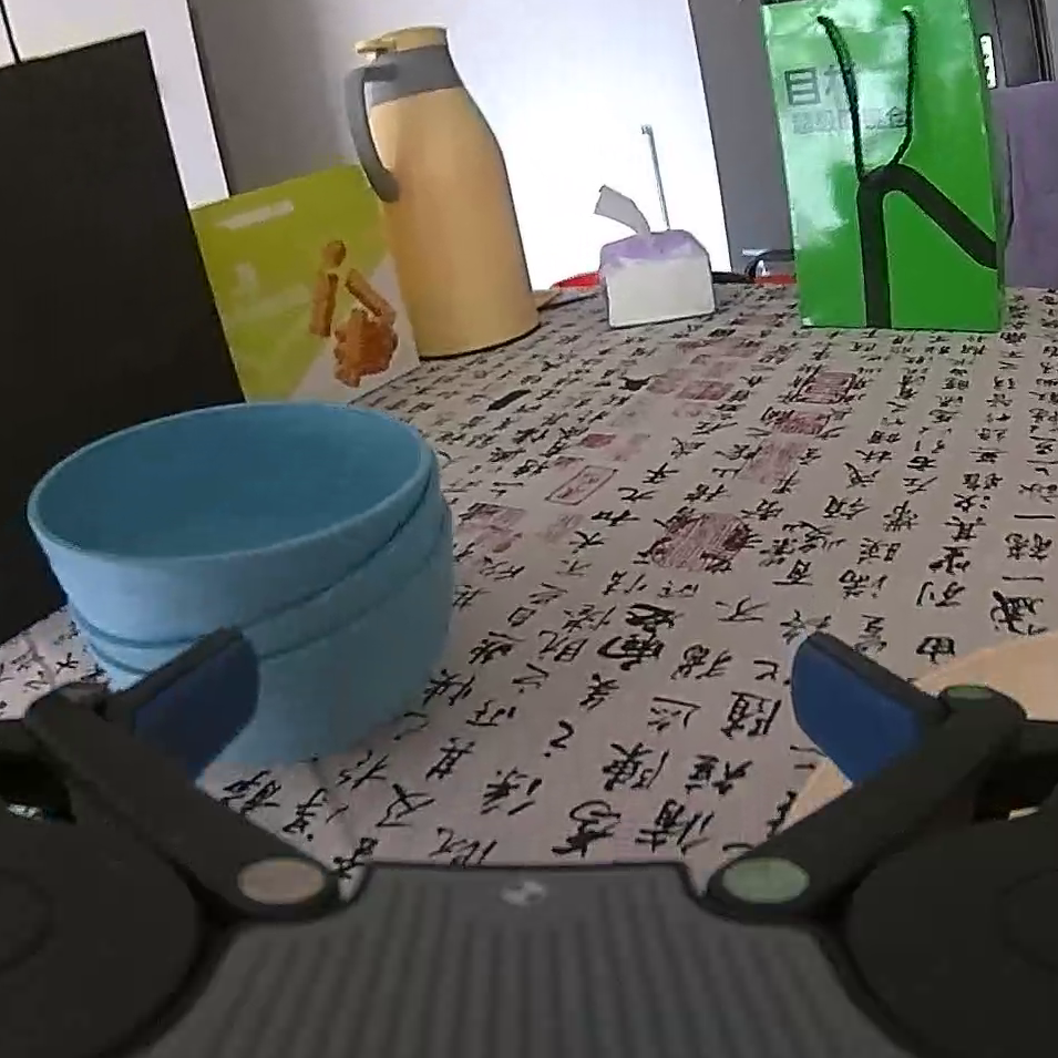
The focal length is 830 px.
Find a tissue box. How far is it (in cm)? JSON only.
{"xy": [653, 277], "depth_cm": 75.5}
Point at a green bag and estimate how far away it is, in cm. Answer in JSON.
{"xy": [890, 165], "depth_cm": 58.3}
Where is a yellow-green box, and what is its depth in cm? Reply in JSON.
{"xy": [301, 288], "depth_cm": 67.3}
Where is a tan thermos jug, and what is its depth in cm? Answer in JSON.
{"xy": [445, 198], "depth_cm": 74.0}
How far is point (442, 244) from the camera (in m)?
0.754
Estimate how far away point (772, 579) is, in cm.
35.6
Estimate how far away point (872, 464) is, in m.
0.434
